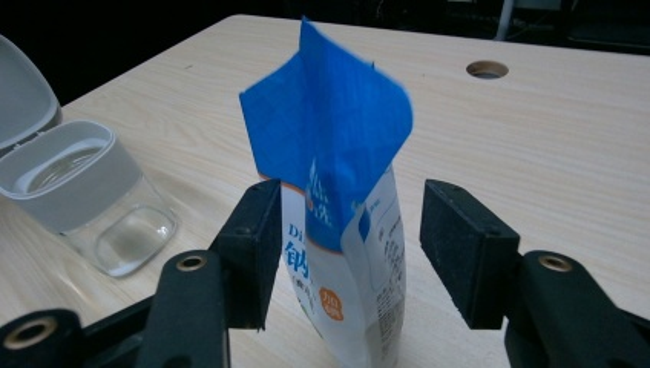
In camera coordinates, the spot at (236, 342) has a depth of 225 mm.
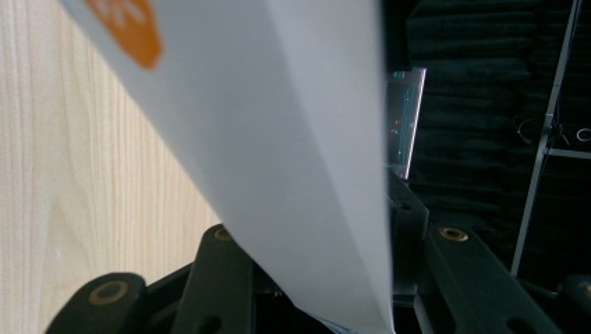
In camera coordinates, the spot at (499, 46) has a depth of 1227 mm.
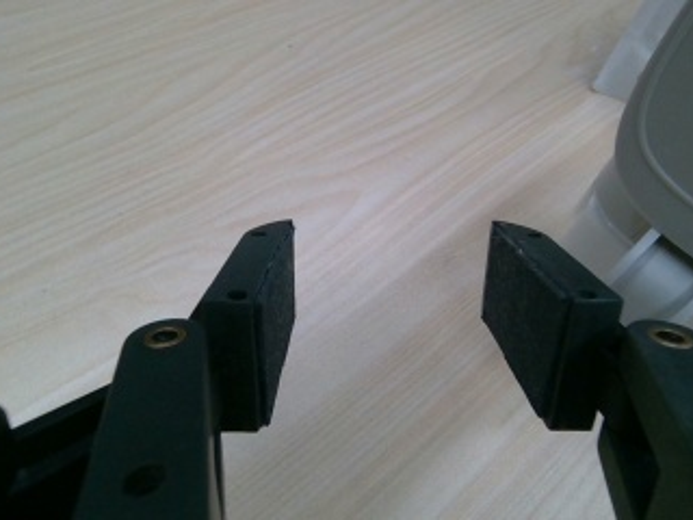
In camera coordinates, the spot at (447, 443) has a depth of 179 mm.
